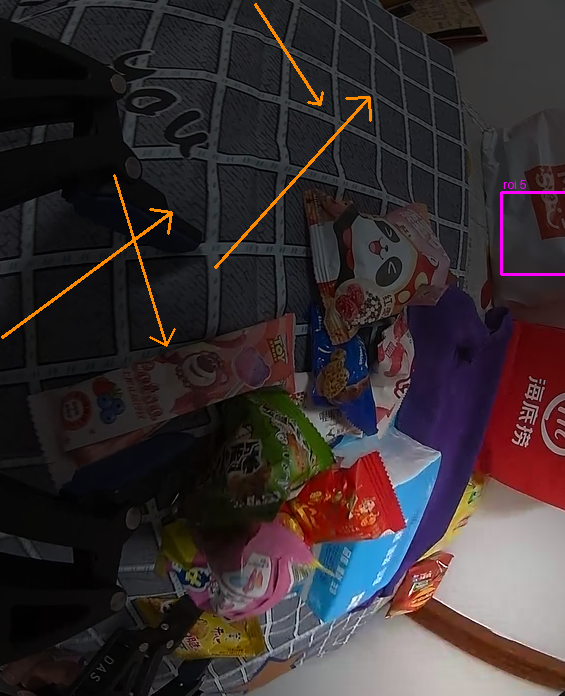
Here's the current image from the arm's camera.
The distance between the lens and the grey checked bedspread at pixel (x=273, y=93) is 12.4 cm.
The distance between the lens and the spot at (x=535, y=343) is 30.9 cm.
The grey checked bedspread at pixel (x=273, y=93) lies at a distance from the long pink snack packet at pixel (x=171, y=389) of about 15.4 cm.
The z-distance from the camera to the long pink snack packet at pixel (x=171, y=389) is 11.5 cm.
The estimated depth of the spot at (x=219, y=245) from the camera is 12.8 cm.
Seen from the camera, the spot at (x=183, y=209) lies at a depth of 11.5 cm.
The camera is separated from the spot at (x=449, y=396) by 30.6 cm.
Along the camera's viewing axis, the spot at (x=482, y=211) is 29.8 cm out.
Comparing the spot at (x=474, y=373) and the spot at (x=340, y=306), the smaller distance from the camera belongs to the spot at (x=340, y=306).
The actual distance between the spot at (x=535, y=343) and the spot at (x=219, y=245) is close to 40.1 cm.
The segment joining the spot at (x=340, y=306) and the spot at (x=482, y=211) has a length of 30.4 cm.
